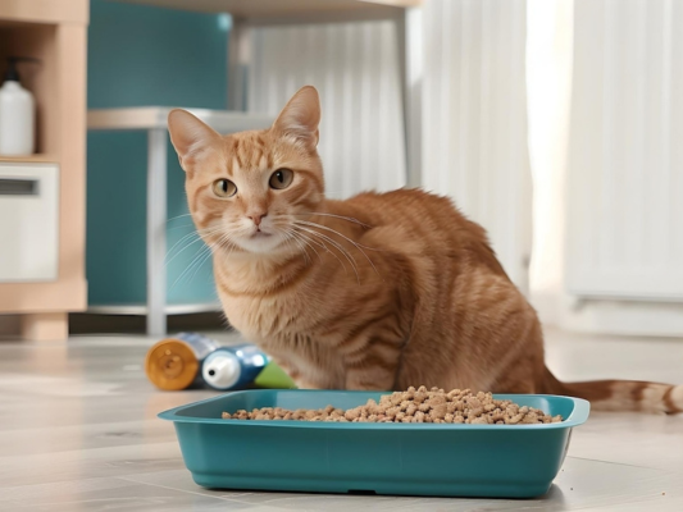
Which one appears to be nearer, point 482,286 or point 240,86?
point 482,286

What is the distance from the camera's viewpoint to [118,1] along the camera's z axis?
3140mm

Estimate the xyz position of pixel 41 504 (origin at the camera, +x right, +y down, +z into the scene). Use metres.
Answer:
(-0.29, 0.24, 0.97)

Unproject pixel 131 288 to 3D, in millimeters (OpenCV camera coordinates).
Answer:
(-682, 106, 3238)

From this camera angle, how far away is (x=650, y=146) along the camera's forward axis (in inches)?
109

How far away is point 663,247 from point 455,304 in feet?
4.94

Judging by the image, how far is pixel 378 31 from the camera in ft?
11.0

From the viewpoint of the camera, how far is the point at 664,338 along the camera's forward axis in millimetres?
2772

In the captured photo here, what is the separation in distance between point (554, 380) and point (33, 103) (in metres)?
1.77

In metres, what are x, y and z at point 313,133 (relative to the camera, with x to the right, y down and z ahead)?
(-0.04, -0.17, 1.35)

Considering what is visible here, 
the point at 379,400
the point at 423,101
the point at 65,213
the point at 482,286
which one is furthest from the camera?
the point at 423,101

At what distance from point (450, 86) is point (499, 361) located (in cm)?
187

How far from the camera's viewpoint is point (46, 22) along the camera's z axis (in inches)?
103

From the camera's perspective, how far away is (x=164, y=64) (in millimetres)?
3297

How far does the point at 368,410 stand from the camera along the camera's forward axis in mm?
1105

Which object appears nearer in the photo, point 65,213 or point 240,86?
point 65,213

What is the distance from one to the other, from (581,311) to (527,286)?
19cm

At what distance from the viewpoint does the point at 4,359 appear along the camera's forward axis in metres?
2.25

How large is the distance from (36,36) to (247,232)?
69.3 inches

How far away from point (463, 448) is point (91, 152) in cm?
242

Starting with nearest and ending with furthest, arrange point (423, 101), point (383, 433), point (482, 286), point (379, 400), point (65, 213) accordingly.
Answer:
1. point (383, 433)
2. point (379, 400)
3. point (482, 286)
4. point (65, 213)
5. point (423, 101)

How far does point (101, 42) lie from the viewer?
315cm

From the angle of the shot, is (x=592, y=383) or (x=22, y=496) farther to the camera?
(x=592, y=383)
